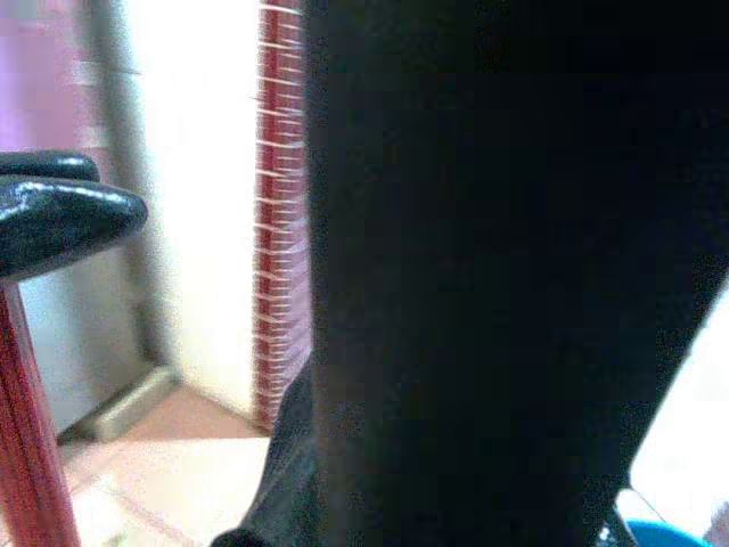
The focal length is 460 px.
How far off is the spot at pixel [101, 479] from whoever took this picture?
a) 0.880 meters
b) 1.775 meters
a) 0.880 meters
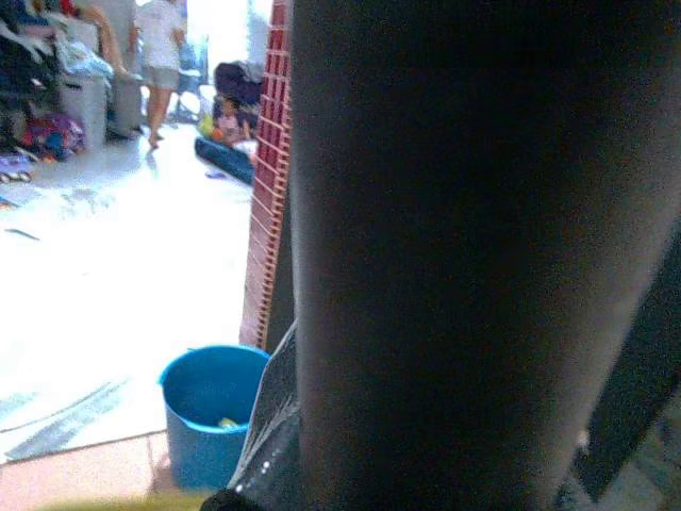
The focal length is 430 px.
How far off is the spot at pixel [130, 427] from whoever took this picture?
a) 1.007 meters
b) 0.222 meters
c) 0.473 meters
a) 1.007 meters
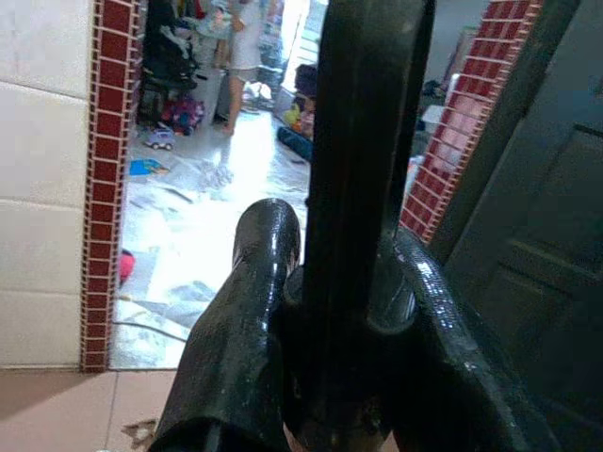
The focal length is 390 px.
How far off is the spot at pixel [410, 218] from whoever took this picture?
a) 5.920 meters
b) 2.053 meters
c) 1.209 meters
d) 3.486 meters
c) 1.209 meters
